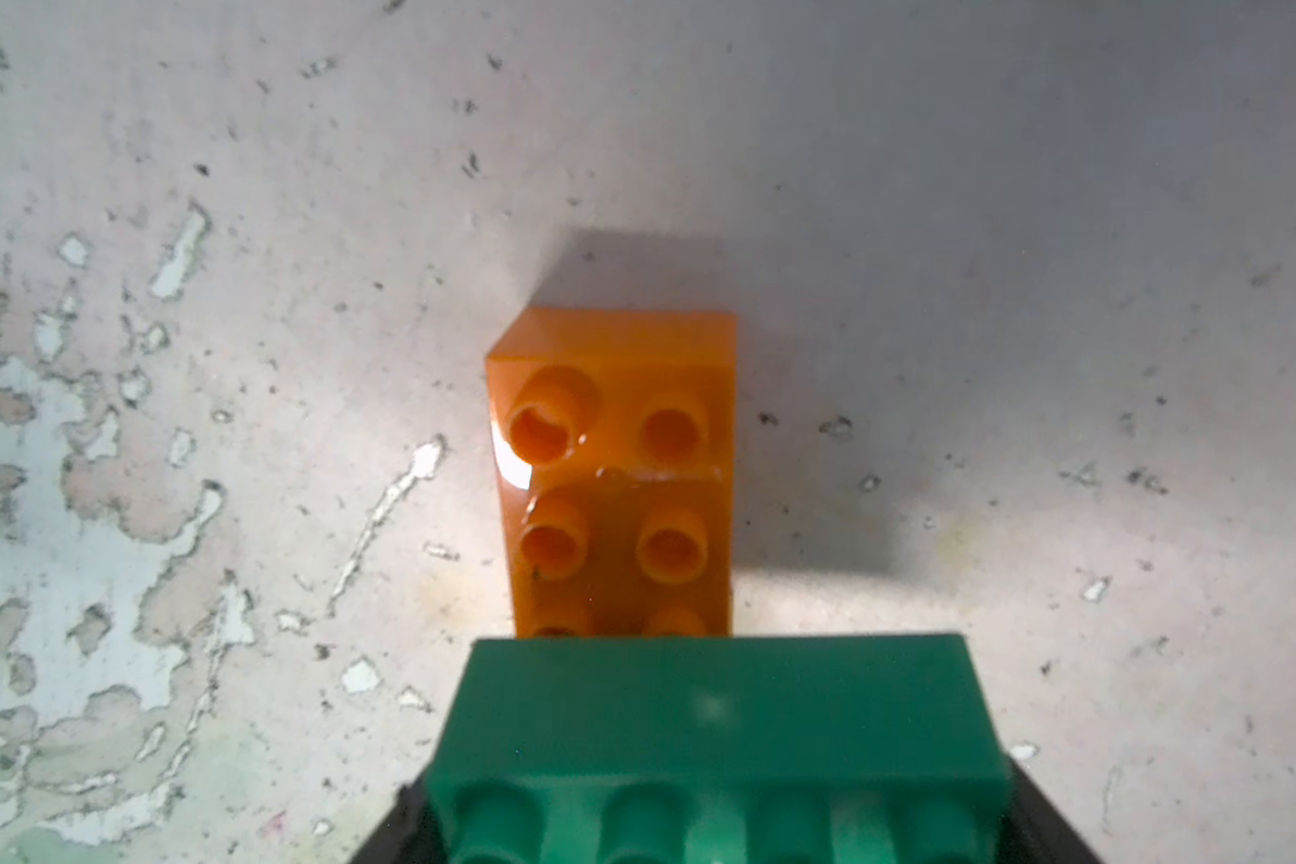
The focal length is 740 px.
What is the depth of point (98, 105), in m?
0.106
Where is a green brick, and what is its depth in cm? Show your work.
Position in the image: (672, 791)
Endpoints: (434, 811), (1004, 805)
Span in the image = sqrt((1004 - 434)^2 + (811 - 805)^2) = 570 px
Real span ≈ 5.9 cm
Depth = focal length * real span / span in the image = 740 * 5.9 / 570 = 7.7 cm
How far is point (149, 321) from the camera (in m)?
0.117
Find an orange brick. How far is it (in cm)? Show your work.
Position in the image: (607, 384)
Endpoints: (498, 471), (732, 471)
Span in the image = 732 - 498 = 234 px
Real span ≈ 3.0 cm
Depth = focal length * real span / span in the image = 740 * 3.0 / 234 = 9.5 cm
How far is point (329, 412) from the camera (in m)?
0.122
